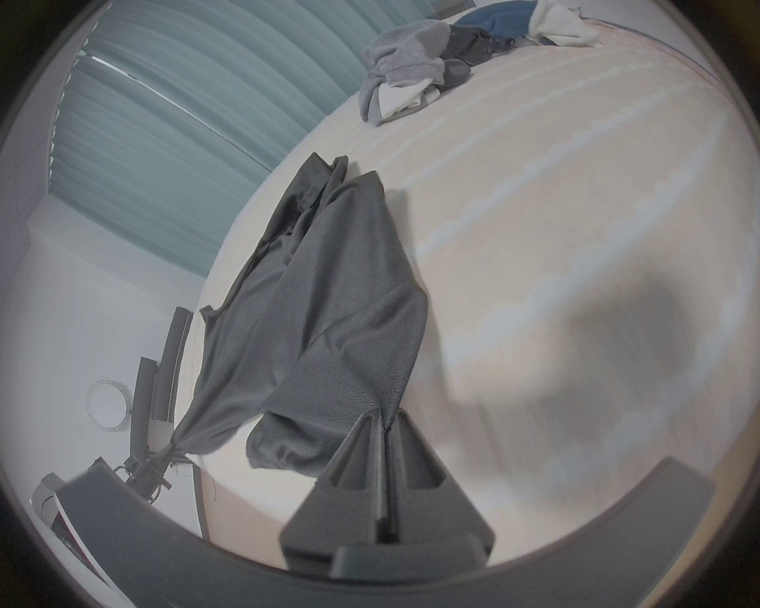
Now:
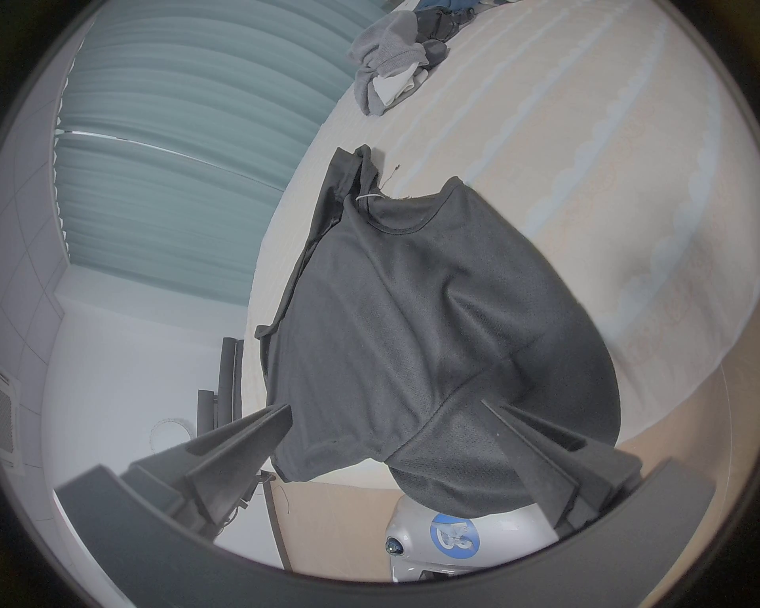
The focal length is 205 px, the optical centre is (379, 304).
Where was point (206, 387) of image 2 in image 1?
[150, 356]
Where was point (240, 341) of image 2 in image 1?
[191, 315]
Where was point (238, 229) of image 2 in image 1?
[216, 199]
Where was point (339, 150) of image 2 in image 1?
[313, 156]
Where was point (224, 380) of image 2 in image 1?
[168, 352]
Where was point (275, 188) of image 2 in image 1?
[264, 167]
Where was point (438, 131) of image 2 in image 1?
[423, 165]
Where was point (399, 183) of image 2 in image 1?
hidden
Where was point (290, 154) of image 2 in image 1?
[288, 137]
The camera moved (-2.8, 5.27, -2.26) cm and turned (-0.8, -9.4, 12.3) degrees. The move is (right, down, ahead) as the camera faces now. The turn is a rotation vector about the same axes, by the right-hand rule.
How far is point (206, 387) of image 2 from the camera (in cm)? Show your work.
Match in image 1: (150, 356)
Lens distortion: too large to triangulate
Estimated depth ~ 182.0 cm
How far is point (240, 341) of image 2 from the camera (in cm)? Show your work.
Match in image 1: (191, 315)
Lens distortion: too large to triangulate
Estimated depth ~ 210.4 cm
